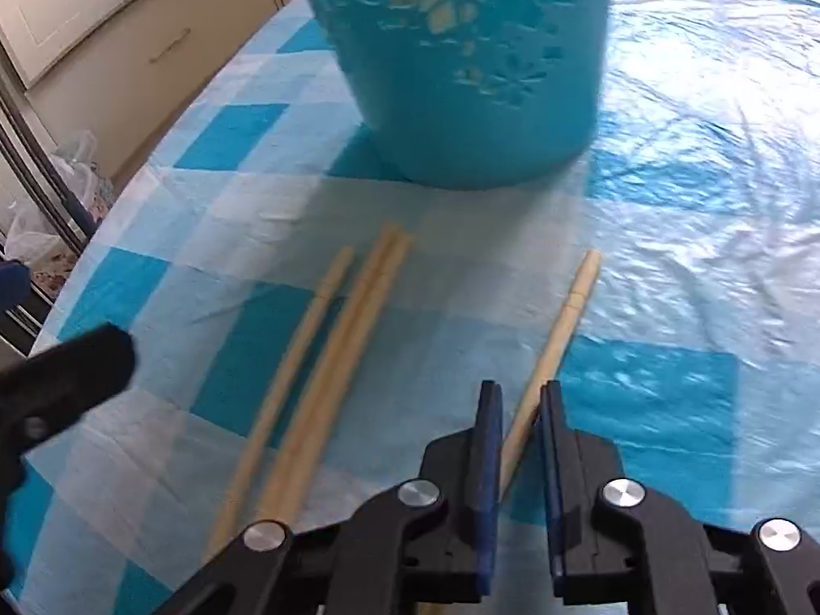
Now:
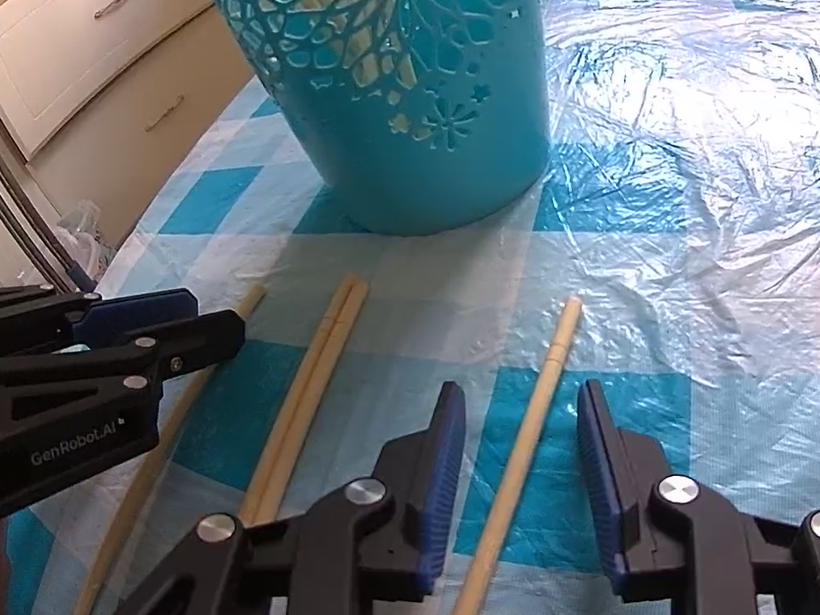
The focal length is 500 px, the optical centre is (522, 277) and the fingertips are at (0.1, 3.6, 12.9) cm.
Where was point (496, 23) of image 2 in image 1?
out of view
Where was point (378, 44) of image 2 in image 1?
out of view
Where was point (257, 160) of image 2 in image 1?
[283, 98]
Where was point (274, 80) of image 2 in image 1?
[334, 16]
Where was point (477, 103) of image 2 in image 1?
[547, 63]
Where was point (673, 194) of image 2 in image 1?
[722, 176]
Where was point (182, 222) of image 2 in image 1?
[200, 156]
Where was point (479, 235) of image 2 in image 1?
[528, 196]
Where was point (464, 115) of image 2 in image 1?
[532, 74]
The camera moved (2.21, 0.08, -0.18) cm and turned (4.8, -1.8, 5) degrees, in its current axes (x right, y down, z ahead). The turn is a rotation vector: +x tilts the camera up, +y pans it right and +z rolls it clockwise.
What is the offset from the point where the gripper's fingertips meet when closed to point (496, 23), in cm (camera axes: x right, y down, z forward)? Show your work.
In image 1: out of view, so can't triangulate
Estimated depth ≈ 14.0 cm
Right of the camera ≈ -0.8 cm
Down from the camera ≈ -7.8 cm
From the fingertips = (right, down, depth) - fingertips = (-0.8, -7.8, 14.0) - (0.1, 3.6, 12.9) = (-0.9, -11.4, 1.1) cm
Between the fingers? no
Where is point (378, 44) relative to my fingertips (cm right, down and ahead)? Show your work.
In image 1: out of view, so can't triangulate
Estimated depth ≈ 12.7 cm
Right of the camera ≈ -4.1 cm
Down from the camera ≈ -6.7 cm
From the fingertips = (right, down, depth) - fingertips = (-4.1, -6.7, 12.7) - (0.1, 3.6, 12.9) = (-4.2, -10.3, -0.2) cm
Between the fingers? no
